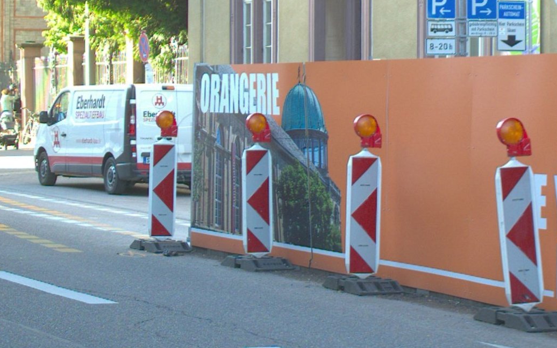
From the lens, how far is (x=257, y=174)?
18128 millimetres

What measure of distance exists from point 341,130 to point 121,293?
9.85ft

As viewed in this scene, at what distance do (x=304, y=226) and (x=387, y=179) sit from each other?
2.29 metres

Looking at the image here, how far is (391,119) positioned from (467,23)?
8.72 metres

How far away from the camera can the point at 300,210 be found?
15864mm

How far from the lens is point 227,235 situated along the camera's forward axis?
19827 millimetres

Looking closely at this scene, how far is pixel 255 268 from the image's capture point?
17.8m

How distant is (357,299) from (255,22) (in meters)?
24.5

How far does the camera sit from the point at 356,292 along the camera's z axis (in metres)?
15.7

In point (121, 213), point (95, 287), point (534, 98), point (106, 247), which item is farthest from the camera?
point (121, 213)

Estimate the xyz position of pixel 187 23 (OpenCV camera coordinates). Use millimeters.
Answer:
(-2185, -3610, 44454)

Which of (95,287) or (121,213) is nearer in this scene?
(95,287)

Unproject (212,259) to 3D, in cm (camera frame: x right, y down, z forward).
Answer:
(-67, 86, 1876)

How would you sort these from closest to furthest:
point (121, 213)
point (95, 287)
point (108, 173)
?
point (95, 287) → point (121, 213) → point (108, 173)

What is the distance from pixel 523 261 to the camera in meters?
13.5

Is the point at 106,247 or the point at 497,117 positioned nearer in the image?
the point at 497,117

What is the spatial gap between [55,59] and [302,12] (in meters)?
21.1

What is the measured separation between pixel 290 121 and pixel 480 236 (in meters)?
3.64

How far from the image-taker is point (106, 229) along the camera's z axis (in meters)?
23.0

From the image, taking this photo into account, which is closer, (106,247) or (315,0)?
(106,247)

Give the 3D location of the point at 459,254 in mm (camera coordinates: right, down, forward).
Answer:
(1512, 669, 15389)

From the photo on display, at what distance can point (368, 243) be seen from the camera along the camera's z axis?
52.3ft

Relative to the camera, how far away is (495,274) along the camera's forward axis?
14.5 m
